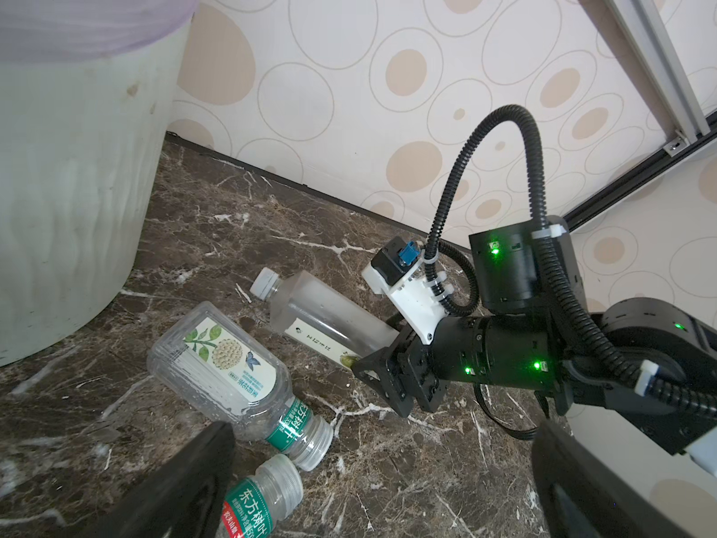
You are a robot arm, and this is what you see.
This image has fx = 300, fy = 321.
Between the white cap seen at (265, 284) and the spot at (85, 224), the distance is 16 cm.
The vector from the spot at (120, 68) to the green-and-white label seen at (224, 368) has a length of 19 cm.
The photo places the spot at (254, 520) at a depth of 22 cm.
